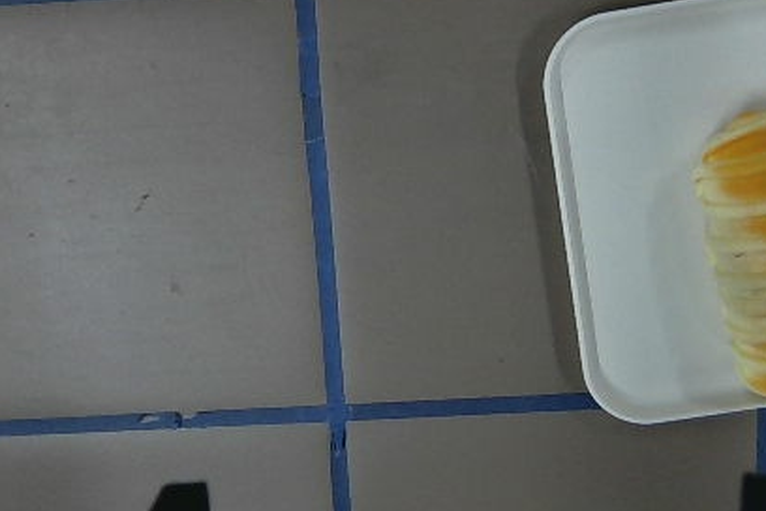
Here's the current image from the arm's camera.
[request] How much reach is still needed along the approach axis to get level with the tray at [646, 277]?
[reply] About 30.5 cm, forward only.
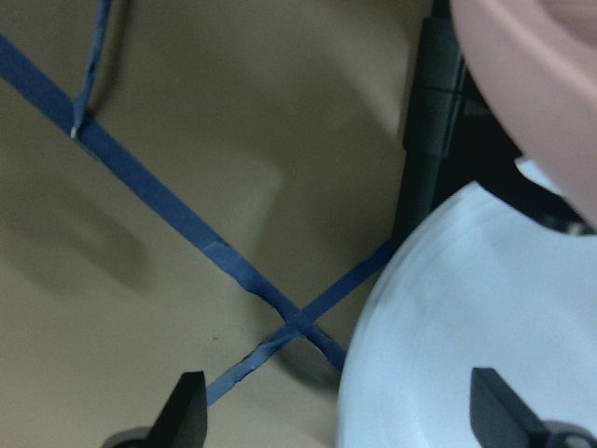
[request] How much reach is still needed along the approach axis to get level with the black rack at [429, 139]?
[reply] About 0.7 cm, forward only.
